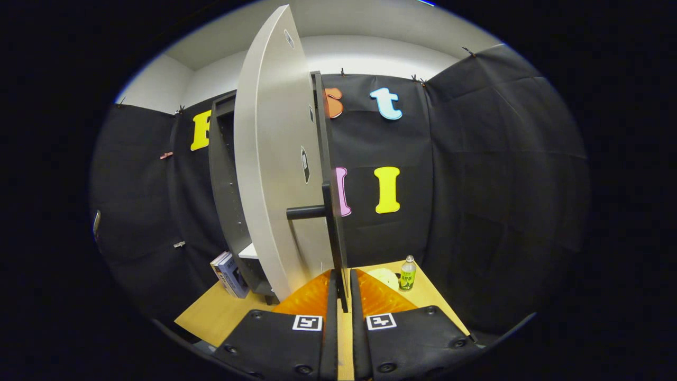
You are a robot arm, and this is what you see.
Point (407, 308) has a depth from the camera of 6.9 centimetres.
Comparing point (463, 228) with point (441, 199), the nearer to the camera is point (463, 228).
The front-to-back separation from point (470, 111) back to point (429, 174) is 37.8 centimetres.
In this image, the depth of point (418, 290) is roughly 55.2 centimetres.
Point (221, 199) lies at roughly 43.7 centimetres from the camera.
